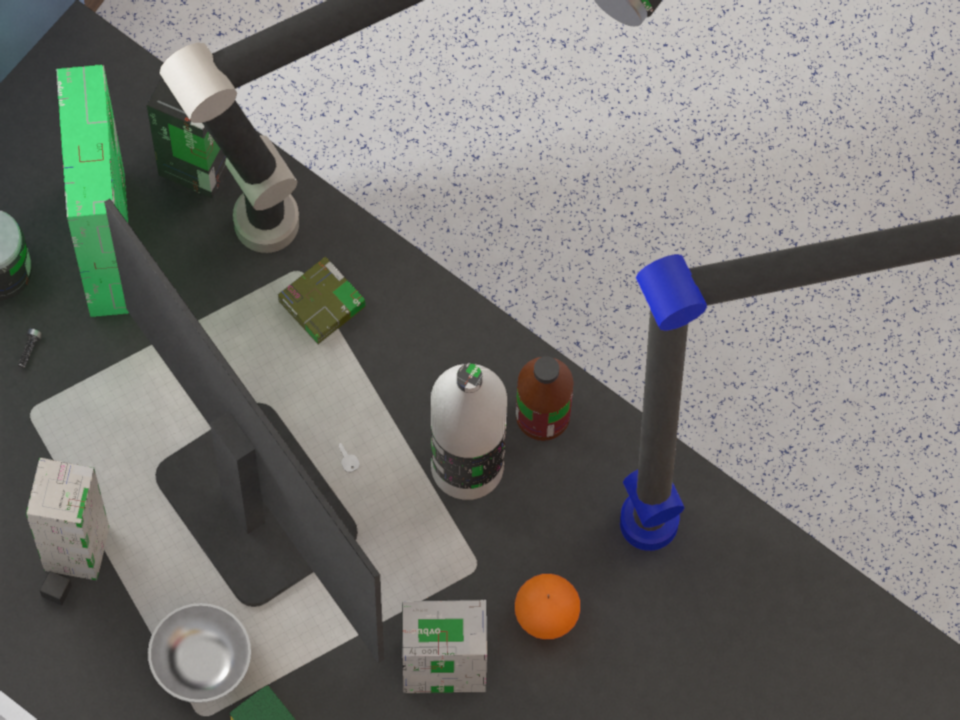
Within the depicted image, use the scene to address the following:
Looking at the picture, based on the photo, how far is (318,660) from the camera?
177.65 inches

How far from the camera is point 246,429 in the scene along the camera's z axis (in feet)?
14.088

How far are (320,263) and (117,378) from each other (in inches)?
11.24

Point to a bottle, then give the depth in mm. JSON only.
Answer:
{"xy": [468, 431], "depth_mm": 4363}

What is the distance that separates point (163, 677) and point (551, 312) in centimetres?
119.3

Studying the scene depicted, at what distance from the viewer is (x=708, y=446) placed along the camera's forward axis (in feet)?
17.757

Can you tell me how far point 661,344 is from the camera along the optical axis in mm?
3936

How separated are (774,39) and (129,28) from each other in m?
0.957

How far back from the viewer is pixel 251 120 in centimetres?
558.3

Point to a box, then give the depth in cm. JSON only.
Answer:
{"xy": [321, 300], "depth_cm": 464.6}

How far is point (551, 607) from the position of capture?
175.81 inches

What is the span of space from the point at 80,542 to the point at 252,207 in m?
0.483

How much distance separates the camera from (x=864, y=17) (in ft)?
18.547

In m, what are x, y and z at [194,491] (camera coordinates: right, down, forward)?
(-0.344, 0.158, 4.574)

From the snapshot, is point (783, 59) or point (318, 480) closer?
point (318, 480)

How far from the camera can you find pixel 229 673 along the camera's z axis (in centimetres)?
449.7

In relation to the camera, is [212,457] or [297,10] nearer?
[212,457]

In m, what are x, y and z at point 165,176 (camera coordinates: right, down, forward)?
(-0.391, -0.228, 4.723)
